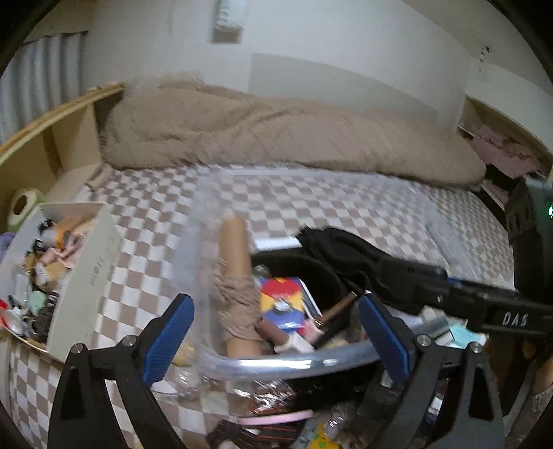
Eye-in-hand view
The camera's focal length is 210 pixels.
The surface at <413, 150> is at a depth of 727 mm.
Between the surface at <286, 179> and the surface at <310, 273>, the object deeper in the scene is the surface at <286, 179>.
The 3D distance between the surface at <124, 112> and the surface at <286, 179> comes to 647 mm.
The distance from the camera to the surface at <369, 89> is 814 mm.
